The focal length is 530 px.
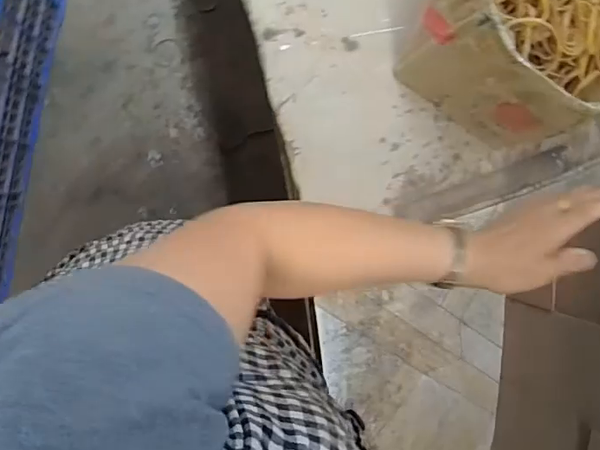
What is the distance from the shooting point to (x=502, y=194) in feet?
2.226

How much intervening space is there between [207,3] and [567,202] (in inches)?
42.74

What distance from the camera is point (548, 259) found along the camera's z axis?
419mm

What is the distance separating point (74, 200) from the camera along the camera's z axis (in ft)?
4.041

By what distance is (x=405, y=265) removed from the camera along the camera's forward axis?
0.402 metres

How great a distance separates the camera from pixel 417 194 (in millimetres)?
652

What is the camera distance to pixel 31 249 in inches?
48.91

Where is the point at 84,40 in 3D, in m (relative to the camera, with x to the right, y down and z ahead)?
(-0.532, -0.460, 1.191)

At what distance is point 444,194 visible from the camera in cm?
66.0

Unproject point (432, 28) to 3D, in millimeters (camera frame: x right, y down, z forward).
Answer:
(146, -189, 513)

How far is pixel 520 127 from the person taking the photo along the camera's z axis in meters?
0.592

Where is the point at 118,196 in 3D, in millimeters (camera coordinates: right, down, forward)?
(-438, -66, 1242)

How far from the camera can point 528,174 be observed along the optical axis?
0.681 meters

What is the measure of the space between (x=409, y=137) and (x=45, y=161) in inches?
37.46
